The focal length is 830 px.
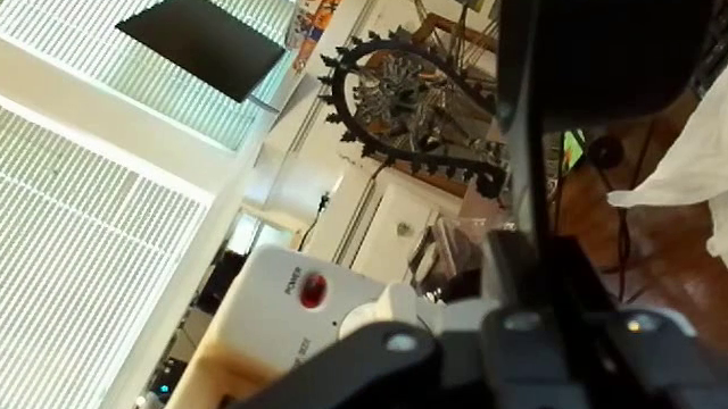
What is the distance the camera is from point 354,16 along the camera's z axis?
2.108m

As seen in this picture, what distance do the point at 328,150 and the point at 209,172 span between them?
416 millimetres

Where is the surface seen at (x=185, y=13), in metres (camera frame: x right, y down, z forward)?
(-0.486, -0.526, 2.289)

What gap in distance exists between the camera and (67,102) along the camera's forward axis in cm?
237.3

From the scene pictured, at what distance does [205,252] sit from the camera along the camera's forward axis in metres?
2.375

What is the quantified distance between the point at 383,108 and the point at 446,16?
61.66 inches

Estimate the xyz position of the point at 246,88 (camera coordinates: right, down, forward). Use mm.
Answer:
(-312, -311, 2223)

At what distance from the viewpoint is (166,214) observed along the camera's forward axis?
95.18 inches

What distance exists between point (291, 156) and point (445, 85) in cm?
157.2

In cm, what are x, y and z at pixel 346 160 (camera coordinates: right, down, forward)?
(-4.5, -11.5, 218.4)

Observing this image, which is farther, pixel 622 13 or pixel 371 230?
pixel 371 230

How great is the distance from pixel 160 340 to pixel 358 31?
0.986m

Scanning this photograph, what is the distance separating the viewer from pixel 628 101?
6.04 inches

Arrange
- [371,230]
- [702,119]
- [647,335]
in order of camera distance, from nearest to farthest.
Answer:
[647,335], [702,119], [371,230]

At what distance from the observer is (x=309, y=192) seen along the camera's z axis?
7.587 ft

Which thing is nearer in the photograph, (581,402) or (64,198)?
(581,402)

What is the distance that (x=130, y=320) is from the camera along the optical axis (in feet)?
7.521

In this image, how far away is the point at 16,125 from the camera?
236.5 cm

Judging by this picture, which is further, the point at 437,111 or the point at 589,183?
the point at 437,111

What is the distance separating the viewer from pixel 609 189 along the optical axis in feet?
1.885

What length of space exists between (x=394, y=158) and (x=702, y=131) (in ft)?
1.105

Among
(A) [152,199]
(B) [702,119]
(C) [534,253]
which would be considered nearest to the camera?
(C) [534,253]

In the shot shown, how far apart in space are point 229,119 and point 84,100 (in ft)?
1.337
